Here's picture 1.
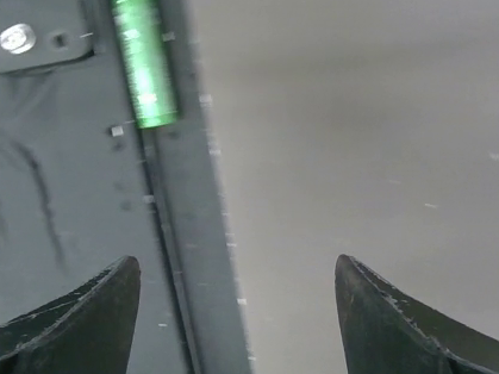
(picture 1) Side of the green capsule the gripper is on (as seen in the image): right
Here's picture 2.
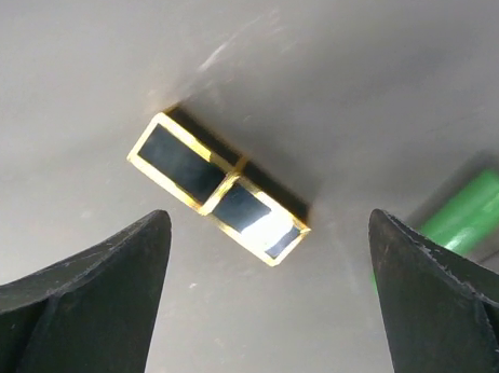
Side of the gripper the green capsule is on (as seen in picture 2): right
